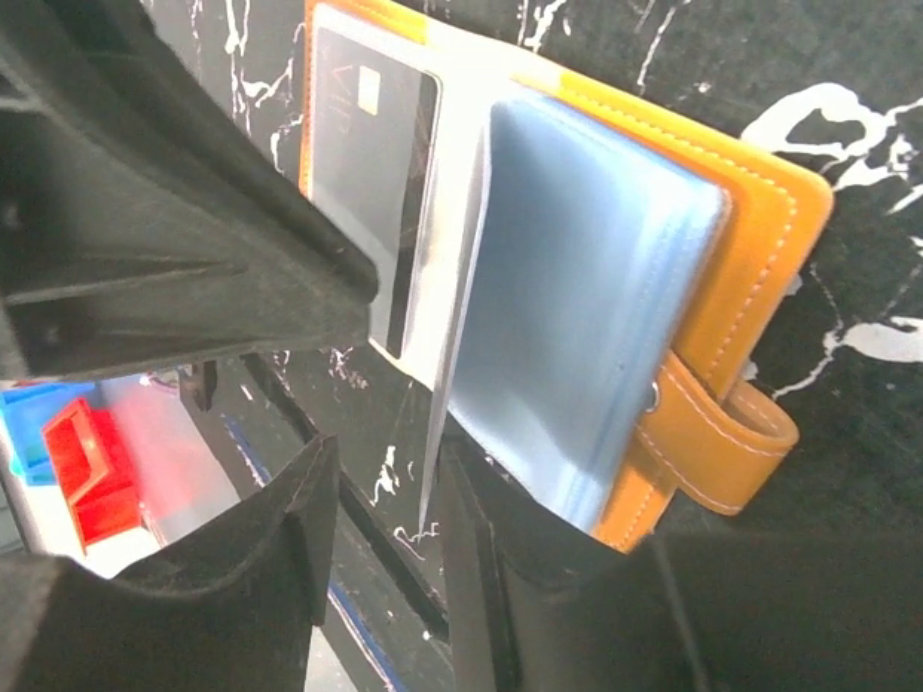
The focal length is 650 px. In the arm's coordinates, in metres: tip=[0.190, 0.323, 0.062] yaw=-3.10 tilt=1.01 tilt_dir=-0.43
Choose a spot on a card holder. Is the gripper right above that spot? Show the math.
Card holder: at (711, 437)
Spot straight below the gripper: (491, 401)
Gap right in the image ≈ 0.056 m
Gap up in the image ≈ 0.019 m (measured in the arm's xy plane; from this camera angle, the point appears below the landing spot)
Image right, in the arm's axes = (cos(yaw), sin(yaw)) = (cos(-3.10), sin(-3.10)) = (-0.999, -0.042)
Image up, in the arm's axes = (-sin(yaw), cos(yaw)) = (0.042, -0.999)
Move = gap right × image right + gap up × image up = 0.056 × (-0.999, -0.042) + 0.019 × (0.042, -0.999) = (-0.055, -0.021) m
Goal = tip + move = (0.190, 0.323) + (-0.055, -0.021) = (0.135, 0.302) m
Length of the move = √((-0.055)² + (-0.021)²) = 0.059 m
Lined up (within 0.02 m)? 0.059 ≥ 0.02, so no
